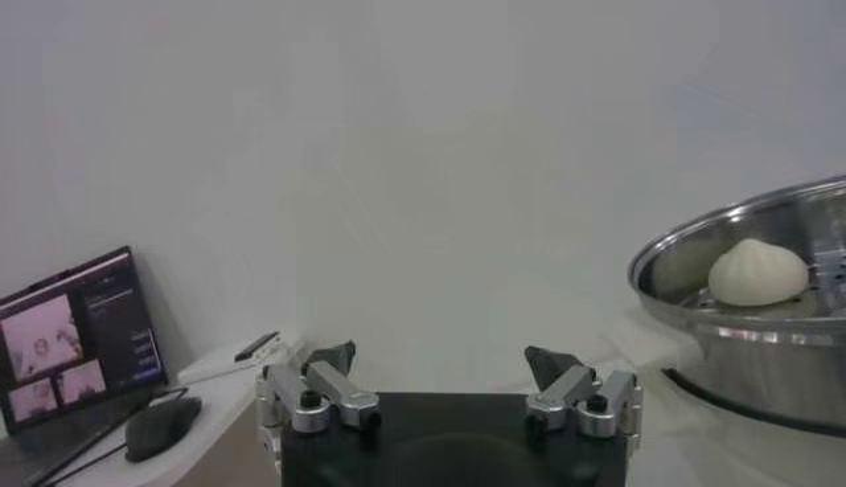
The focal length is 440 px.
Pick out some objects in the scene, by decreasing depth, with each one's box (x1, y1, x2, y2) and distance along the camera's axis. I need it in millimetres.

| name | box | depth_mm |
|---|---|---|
| black laptop | [0, 247, 167, 487] | 767 |
| black computer mouse | [126, 397, 201, 463] | 477 |
| white steamed bun | [709, 238, 809, 306] | 386 |
| metal steamer pot | [629, 177, 846, 437] | 259 |

